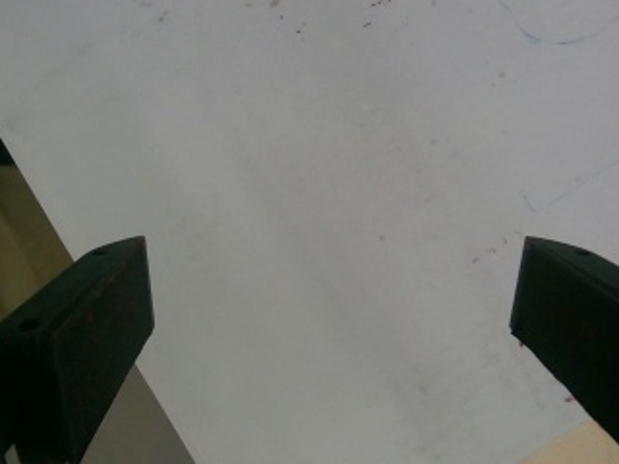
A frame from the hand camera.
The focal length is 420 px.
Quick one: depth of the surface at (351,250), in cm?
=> 25.4 cm or so.
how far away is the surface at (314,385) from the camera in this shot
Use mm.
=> 254 mm or so.
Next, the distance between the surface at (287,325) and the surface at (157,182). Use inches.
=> Estimated: 4.6 in.
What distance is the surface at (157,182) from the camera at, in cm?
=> 25.0 cm or so.
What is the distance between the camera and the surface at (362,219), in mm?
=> About 255 mm.
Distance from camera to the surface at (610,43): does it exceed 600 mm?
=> Nope.
